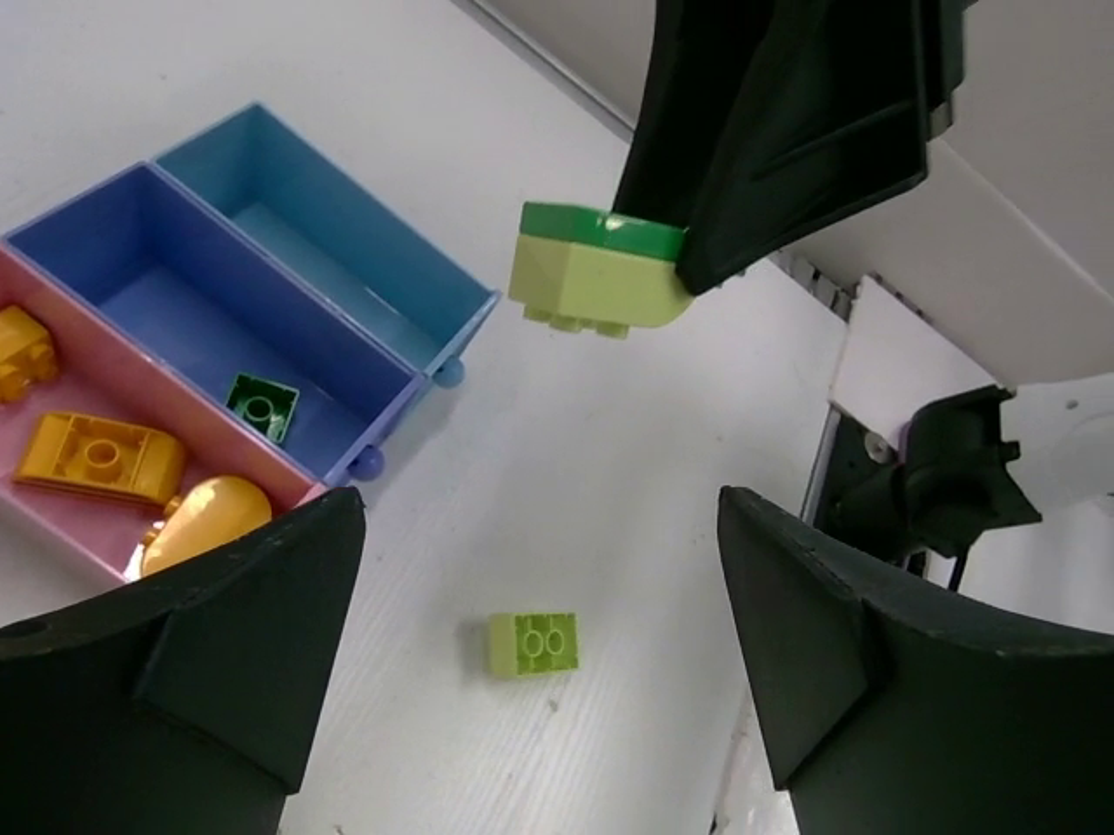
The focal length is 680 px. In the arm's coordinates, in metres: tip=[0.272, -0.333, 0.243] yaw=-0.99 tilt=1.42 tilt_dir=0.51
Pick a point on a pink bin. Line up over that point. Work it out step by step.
Pink bin: pixel (131, 392)
Where the gripper would land: (352, 674)
Error right in the image ≈ -0.122 m
Error up in the image ≈ 0.110 m
Image right, in the arm's axes = (cos(yaw), sin(yaw)) = (cos(-0.99), sin(-0.99)) = (0.549, -0.836)
Image up, in the arm's axes = (-sin(yaw), cos(yaw)) = (0.836, 0.549)
Move = error right × image right + error up × image up = -0.122 × (0.549, -0.836) + 0.110 × (0.836, 0.549) = (0.025, 0.162) m
Target = tip + move = (0.272, -0.333) + (0.025, 0.162) = (0.297, -0.171) m
Length of the move = √(0.025² + 0.162²) = 0.164 m
Lined up before the move (within 0.02 m)? 0.164 ≥ 0.02, so no
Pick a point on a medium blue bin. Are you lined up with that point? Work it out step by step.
Medium blue bin: pixel (157, 296)
Where the gripper would land: (352, 674)
Error right in the image ≈ -0.131 m
Error up in the image ≈ 0.183 m
Image right, in the arm's axes = (cos(yaw), sin(yaw)) = (cos(-0.99), sin(-0.99)) = (0.549, -0.836)
Image up, in the arm's axes = (-sin(yaw), cos(yaw)) = (0.836, 0.549)
Move = error right × image right + error up × image up = -0.131 × (0.549, -0.836) + 0.183 × (0.836, 0.549) = (0.081, 0.210) m
Target = tip + move = (0.272, -0.333) + (0.081, 0.210) = (0.353, -0.123) m
Length of the move = √(0.081² + 0.210²) = 0.225 m
Lined up (within 0.02 m)? 0.225 ≥ 0.02, so no
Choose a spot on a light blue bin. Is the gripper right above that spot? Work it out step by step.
Light blue bin: pixel (296, 218)
Where the gripper would land: (352, 674)
Error right in the image ≈ -0.074 m
Error up in the image ≈ 0.254 m
Image right, in the arm's axes = (cos(yaw), sin(yaw)) = (cos(-0.99), sin(-0.99)) = (0.549, -0.836)
Image up, in the arm's axes = (-sin(yaw), cos(yaw)) = (0.836, 0.549)
Move = error right × image right + error up × image up = -0.074 × (0.549, -0.836) + 0.254 × (0.836, 0.549) = (0.172, 0.201) m
Target = tip + move = (0.272, -0.333) + (0.172, 0.201) = (0.444, -0.132) m
Length of the move = √(0.172² + 0.201²) = 0.265 m
Lined up (within 0.02 m)? 0.265 ≥ 0.02, so no
